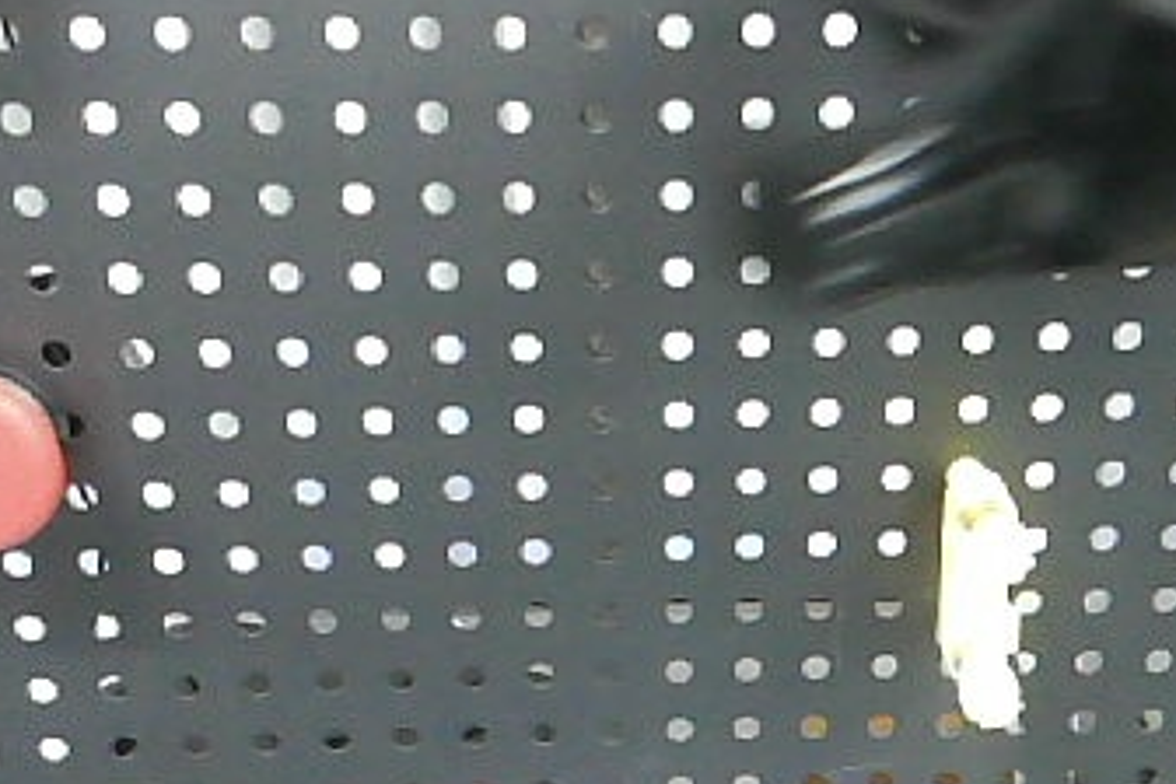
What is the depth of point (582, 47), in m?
0.33
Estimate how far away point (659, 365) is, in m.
0.36
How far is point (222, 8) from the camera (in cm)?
32.6
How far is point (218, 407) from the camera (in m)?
0.36
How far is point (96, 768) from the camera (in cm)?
39.6
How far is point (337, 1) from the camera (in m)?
0.33
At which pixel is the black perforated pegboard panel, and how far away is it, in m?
(288, 708), 0.391 m
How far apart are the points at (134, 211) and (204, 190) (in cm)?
1.5
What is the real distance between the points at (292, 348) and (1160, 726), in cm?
21.4
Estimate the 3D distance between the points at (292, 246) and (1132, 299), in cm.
17.2
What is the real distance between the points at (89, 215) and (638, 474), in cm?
12.2
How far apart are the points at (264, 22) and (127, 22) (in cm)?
2.6
